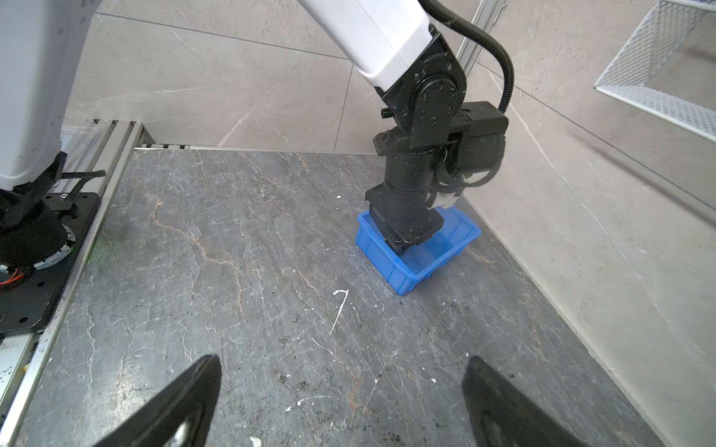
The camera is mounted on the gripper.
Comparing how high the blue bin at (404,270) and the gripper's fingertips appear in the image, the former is higher.
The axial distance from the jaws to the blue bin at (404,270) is 8.6 inches.
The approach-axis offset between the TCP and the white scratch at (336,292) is 8.9 inches.
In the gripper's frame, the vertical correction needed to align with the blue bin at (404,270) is 5.0 inches down.
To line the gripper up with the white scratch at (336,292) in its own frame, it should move 0.4 inches left and 6.6 inches down.
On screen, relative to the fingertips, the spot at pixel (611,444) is lower.
